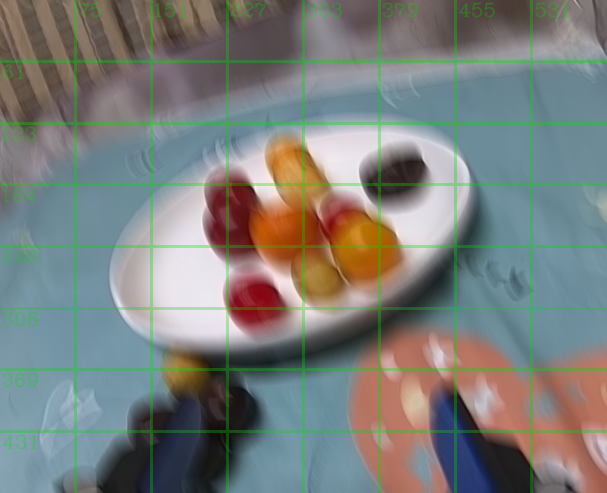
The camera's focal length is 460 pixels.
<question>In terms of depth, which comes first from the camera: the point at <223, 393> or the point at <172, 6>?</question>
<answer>The point at <223, 393>, by the look of it.</answer>
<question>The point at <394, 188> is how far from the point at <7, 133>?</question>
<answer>Best guess: 151.0 centimetres.</answer>
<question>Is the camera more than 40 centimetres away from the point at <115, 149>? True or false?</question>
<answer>true</answer>
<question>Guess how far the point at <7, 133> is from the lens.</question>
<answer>Looks like 131.6 centimetres.</answer>
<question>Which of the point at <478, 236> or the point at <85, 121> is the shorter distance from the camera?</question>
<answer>Pretty sure it's the point at <478, 236>.</answer>
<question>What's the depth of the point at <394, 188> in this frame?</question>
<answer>Roughly 31.6 centimetres from the viewpoint.</answer>
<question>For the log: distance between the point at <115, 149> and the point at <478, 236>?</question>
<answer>It's about 59.6 centimetres.</answer>
